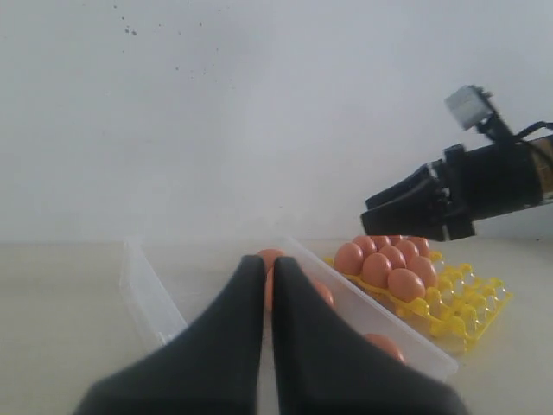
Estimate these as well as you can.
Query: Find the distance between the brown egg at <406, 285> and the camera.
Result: 23.4 in
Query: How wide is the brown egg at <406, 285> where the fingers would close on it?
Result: 1.7 in
